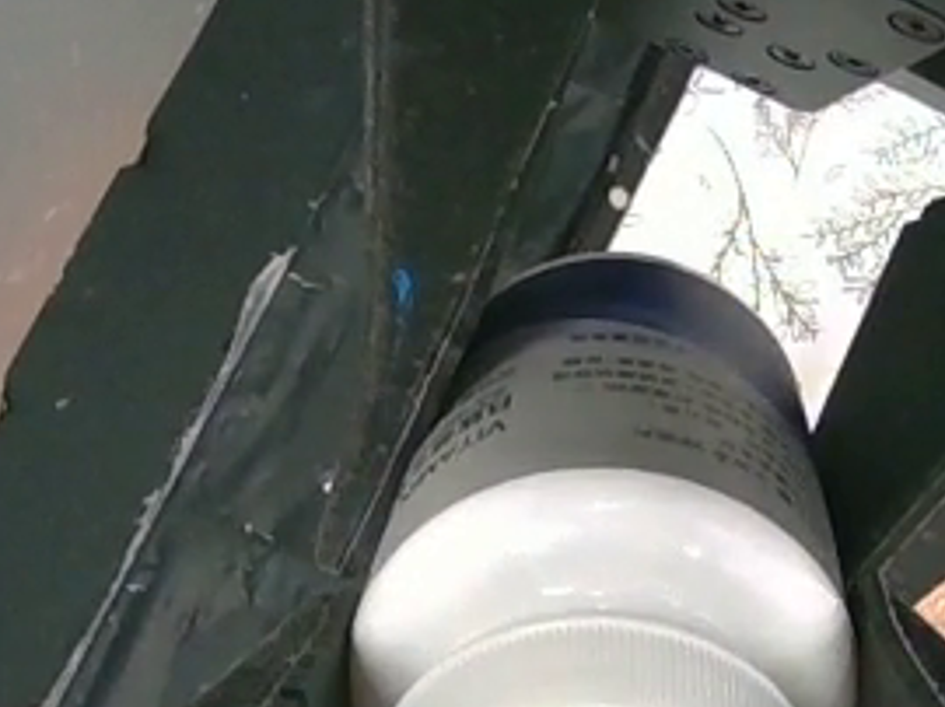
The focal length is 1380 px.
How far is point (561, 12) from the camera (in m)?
0.11
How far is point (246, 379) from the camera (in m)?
0.36
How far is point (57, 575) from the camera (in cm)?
35.0
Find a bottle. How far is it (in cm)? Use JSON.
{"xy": [603, 649], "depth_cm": 11.5}
